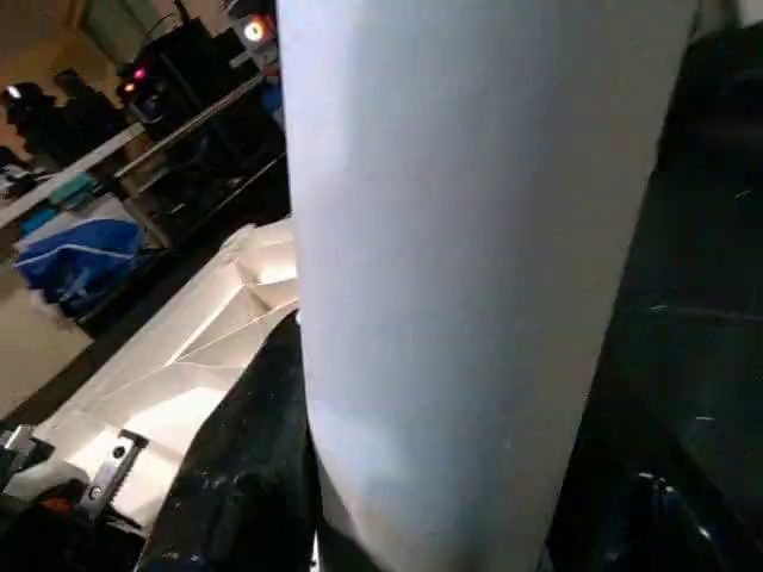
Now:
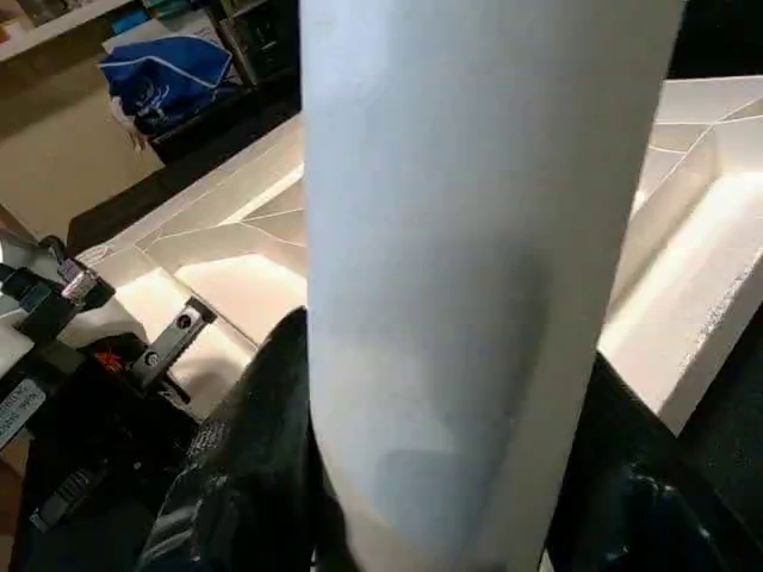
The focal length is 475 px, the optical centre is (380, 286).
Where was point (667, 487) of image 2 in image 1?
on the gripper
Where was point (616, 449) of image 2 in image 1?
on the gripper
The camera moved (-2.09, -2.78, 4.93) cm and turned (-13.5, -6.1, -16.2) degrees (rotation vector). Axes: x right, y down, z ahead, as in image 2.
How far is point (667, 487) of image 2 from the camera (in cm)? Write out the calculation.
Match in image 1: it moves with the camera, so can't triangulate
Depth ≈ 5.8 cm
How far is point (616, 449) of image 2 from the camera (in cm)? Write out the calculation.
Match in image 1: it moves with the camera, so can't triangulate
Depth ≈ 6.3 cm
